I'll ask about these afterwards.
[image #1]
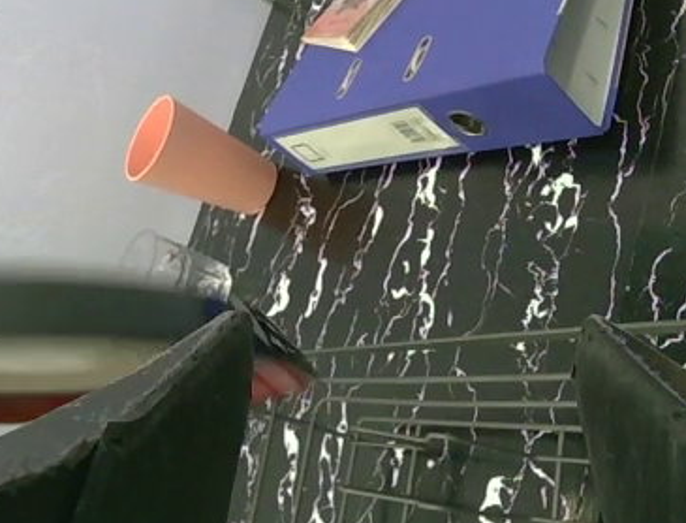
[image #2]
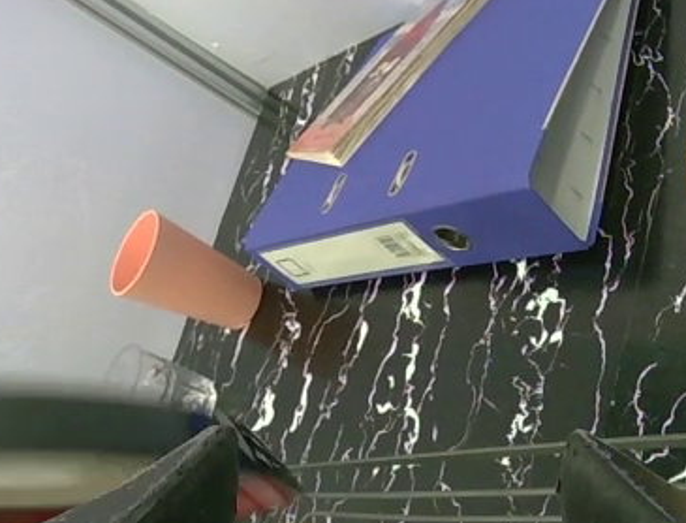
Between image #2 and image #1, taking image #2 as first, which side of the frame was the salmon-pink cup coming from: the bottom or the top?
The bottom

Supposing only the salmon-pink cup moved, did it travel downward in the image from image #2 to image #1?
No

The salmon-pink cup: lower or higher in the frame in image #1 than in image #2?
Higher

